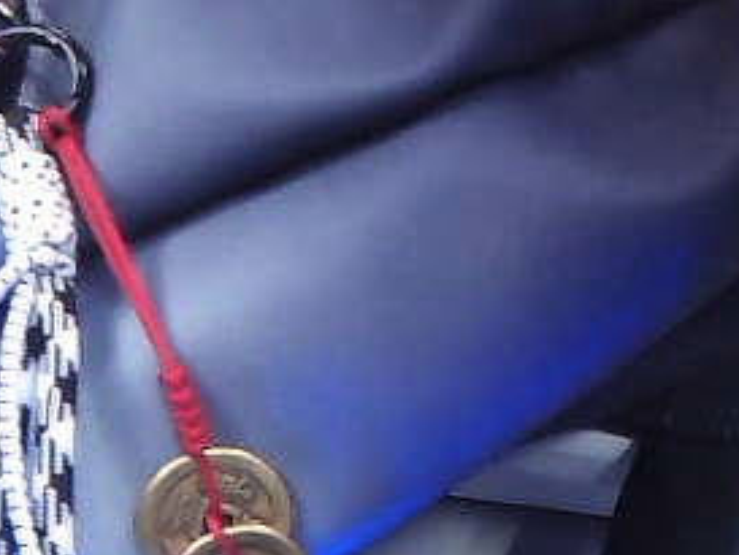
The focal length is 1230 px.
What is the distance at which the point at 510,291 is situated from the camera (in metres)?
0.205

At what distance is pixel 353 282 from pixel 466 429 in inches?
1.25

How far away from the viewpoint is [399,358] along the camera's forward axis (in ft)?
0.680

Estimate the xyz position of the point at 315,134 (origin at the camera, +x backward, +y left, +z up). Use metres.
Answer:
(-0.215, 0.009, 0.024)

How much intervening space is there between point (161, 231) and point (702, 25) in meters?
0.099

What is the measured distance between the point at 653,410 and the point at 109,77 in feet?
0.420

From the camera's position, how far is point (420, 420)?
0.209 metres

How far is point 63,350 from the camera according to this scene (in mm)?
203

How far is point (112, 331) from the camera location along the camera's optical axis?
21.2 cm

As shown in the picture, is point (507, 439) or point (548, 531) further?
point (548, 531)

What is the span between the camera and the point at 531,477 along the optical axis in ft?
0.919

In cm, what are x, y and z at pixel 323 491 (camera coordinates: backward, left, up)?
(-21.1, 0.8, -3.7)

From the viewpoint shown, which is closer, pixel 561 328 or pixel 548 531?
pixel 561 328

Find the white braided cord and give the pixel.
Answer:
(14, 464)

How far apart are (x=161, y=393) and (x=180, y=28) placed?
64 millimetres

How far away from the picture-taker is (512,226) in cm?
20.5

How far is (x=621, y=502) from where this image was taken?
24.5 centimetres
